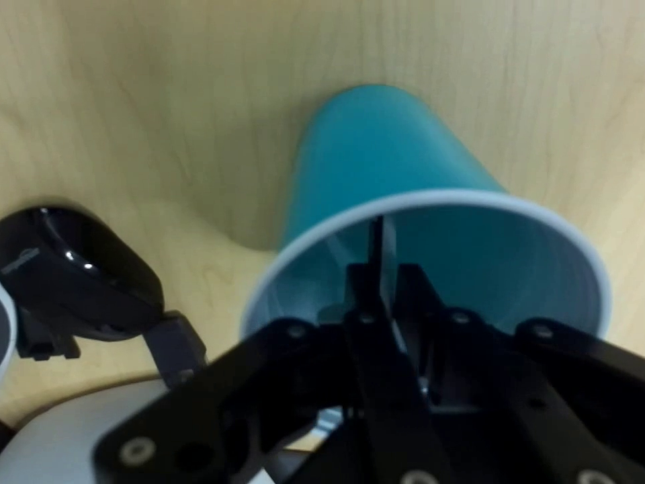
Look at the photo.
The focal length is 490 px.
Operator: From this vantage point, how far off is point (426, 96)? Answer in centimetres.
Robot: 21.6cm.
Operator: From this vantage point, how far off is point (555, 124)? Answer in centimetres.
Robot: 22.6cm.
Operator: From this vantage point, how far off is point (43, 237)? Answer in centimetres.
Robot: 21.7cm.
Operator: From this vantage point, how far off is point (18, 304)? Answer in centimetres.
Robot: 23.5cm.
